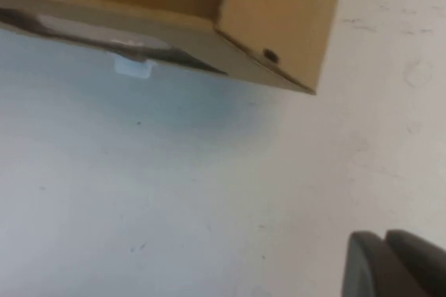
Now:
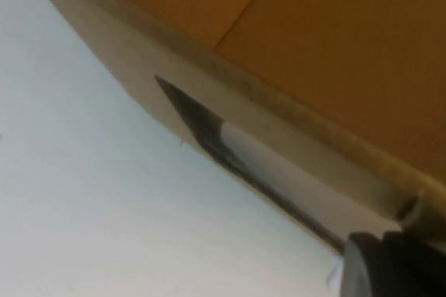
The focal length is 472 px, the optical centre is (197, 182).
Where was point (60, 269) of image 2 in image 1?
[59, 118]
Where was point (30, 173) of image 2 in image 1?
[24, 74]
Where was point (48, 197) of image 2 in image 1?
[39, 81]
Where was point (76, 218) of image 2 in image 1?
[60, 84]
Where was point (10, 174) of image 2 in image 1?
[13, 81]
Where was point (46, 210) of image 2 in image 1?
[41, 89]
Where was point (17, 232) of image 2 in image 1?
[27, 111]
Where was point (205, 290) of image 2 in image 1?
[153, 81]
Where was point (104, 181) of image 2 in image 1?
[71, 53]
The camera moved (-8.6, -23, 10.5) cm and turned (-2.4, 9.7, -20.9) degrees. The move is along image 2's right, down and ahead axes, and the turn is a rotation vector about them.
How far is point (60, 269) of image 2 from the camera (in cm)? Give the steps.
Same point in image 1: (59, 118)
Lens distortion: small
Without the rotation = (59, 118) rotated by (2.4, -9.7, 20.9) degrees = (6, 30)
Parallax in y = 30 - 269 = -239 px
Pixels from centre = 30 - 182 = -152 px
Depth = (focal length * move down - pixels from centre * move ahead) / parallax = (472 * (-23) - (-152) * 10.5) / (-239) = (-10856 - (-1596)) / (-239) = -9260 / (-239) = 38.7 cm
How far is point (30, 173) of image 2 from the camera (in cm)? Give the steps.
Same point in image 1: (24, 74)
Lens distortion: small
Without the rotation = (24, 74) rotated by (2.4, -9.7, 20.9) degrees = (-15, -30)
Parallax in y = -30 - 173 = -203 px
Pixels from centre = -30 - 182 = -212 px
Depth = (focal length * move down - pixels from centre * move ahead) / parallax = (472 * (-23) - (-212) * 10.5) / (-203) = (-10856 - (-2226)) / (-203) = -8630 / (-203) = 42.5 cm
